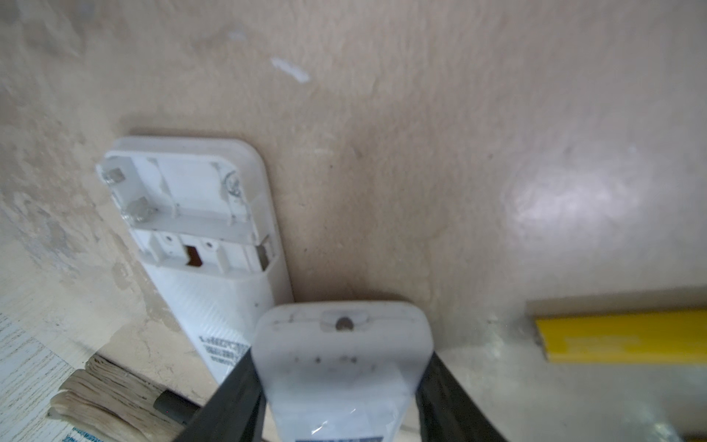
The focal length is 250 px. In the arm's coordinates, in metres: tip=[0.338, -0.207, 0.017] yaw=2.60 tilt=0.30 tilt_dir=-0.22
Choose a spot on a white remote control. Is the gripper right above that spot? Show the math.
White remote control: pixel (343, 355)
Going straight down, the gripper lands at: (337, 356)
Offset right in the picture ~ 0.006 m
Offset up in the picture ~ 0.026 m
Picture right, in the arm's axes = (cos(yaw), sin(yaw)) = (cos(2.60), sin(2.60)) = (-0.857, 0.516)
Picture up, in the arm's axes = (-sin(yaw), cos(yaw)) = (-0.516, -0.857)
Move = offset right * picture right + offset up * picture up = 0.006 * (-0.857, 0.516) + 0.026 * (-0.516, -0.857) = (-0.019, -0.019) m
Goal = tip + move = (0.338, -0.207) + (-0.019, -0.019) = (0.319, -0.226) m
Length of the move = sqrt((-0.019)**2 + (-0.019)**2) = 0.027 m
Lined up (within 0.02 m)? 0.027 >= 0.02, so no
